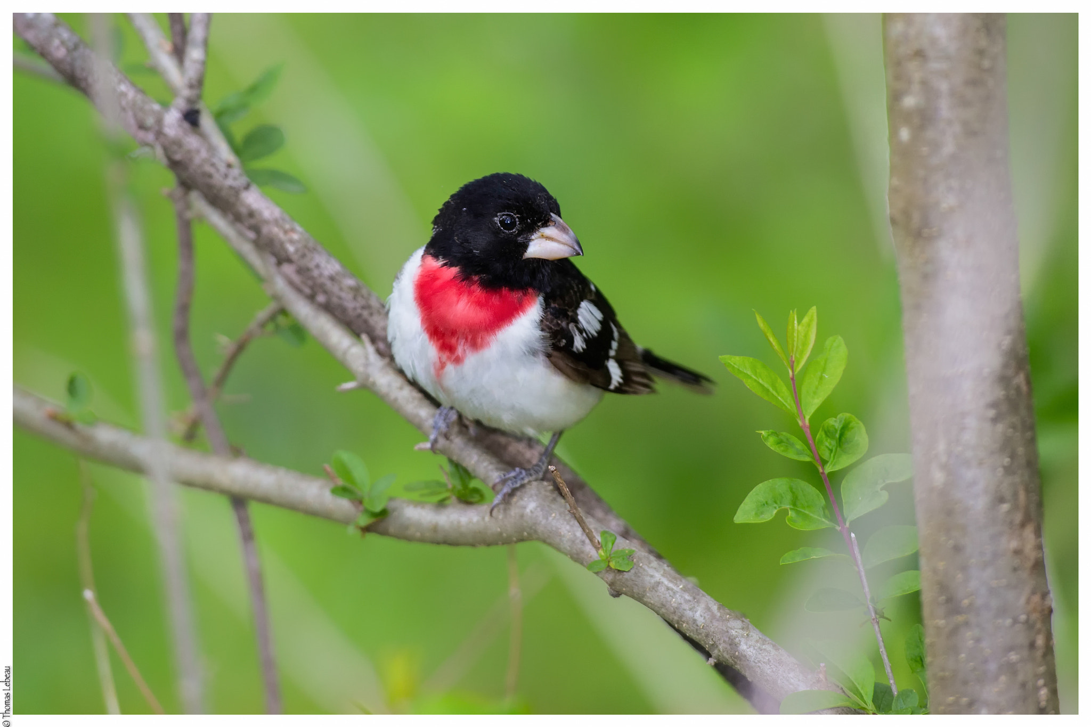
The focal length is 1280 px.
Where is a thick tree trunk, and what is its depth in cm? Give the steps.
Position in the image: (966, 368)
Edges: (944, 14), (993, 712)
Apparent size = √((993 - 944)² + (712 - 14)²) = 700 px
True size ≈ 17.5 cm
Distance = focal length · true size / apparent size = 1280 · 17.5 / 700 = 32.0 cm
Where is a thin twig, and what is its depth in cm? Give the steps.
Position in the image: (149, 390)
Edges: (95, 14), (193, 712)
Apparent size = √((193 - 95)² + (712 - 14)²) = 705 px
True size ≈ 17.4 cm
Distance = focal length · true size / apparent size = 1280 · 17.4 / 705 = 31.6 cm
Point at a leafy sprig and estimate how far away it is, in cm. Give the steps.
Position in the image: (828, 510)
Edges: (789, 314), (877, 710)
Apparent size = √((877 - 789)² + (710 - 314)²) = 406 px
True size ≈ 11.8 cm
Distance = focal length · true size / apparent size = 1280 · 11.8 / 406 = 37.2 cm
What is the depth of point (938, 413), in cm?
32.1
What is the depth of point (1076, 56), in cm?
42.7
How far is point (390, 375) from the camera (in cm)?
53.0
